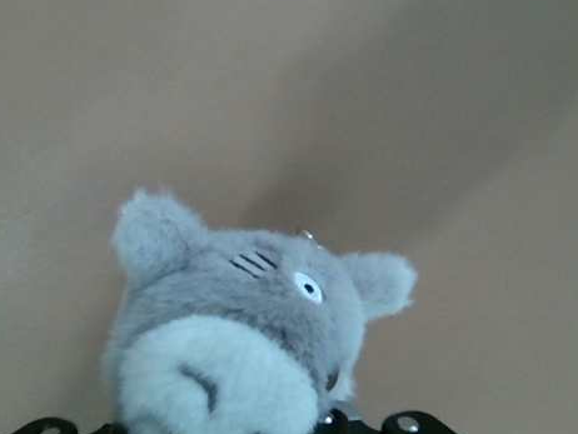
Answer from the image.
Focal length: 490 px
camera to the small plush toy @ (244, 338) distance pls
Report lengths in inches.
4.0
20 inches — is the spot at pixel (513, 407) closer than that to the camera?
yes
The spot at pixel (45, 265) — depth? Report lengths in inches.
9.5
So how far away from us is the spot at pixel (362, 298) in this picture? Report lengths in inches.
5.9
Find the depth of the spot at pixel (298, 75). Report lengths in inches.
8.8
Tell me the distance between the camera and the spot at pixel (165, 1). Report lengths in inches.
8.2
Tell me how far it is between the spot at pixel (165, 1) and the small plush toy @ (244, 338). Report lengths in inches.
6.6
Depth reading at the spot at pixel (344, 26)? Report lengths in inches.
8.6
